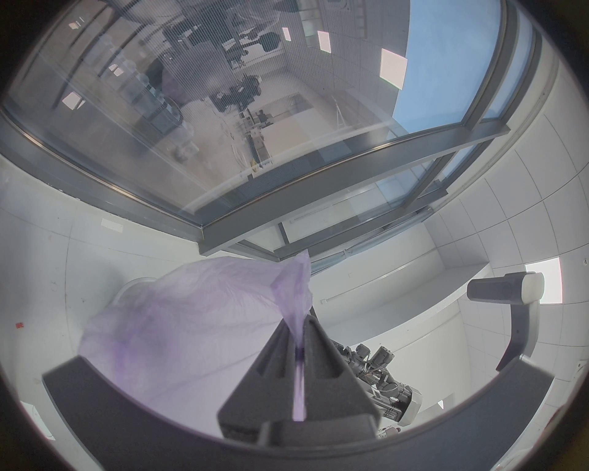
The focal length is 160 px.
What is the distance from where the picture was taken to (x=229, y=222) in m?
0.790

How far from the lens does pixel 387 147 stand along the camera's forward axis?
694mm

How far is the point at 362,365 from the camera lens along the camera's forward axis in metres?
0.376

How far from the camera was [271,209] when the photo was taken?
2.492 feet

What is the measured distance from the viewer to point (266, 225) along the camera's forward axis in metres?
0.749

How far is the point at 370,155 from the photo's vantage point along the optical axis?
0.705m

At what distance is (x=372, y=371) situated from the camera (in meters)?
0.358

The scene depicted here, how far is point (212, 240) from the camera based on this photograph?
0.789 metres
